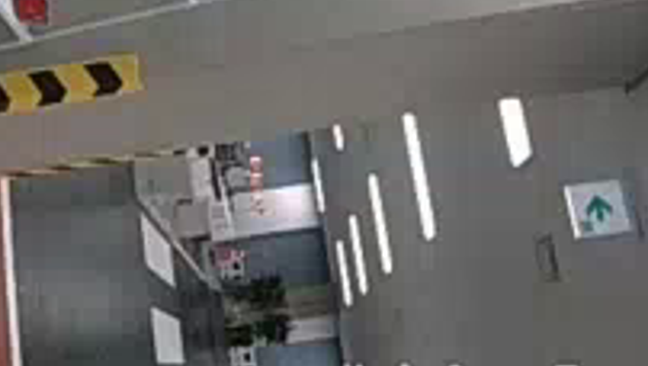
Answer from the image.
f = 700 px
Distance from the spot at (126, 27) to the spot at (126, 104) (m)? approximately 0.27 meters
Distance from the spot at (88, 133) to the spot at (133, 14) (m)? approximately 0.62 meters
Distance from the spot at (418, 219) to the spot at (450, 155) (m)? approximately 1.52 meters
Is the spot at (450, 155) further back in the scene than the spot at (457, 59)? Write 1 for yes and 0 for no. 1
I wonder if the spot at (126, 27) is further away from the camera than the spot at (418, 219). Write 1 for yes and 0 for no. 0
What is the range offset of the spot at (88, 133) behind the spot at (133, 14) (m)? approximately 0.43 meters
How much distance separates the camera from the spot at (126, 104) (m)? approximately 2.36 meters
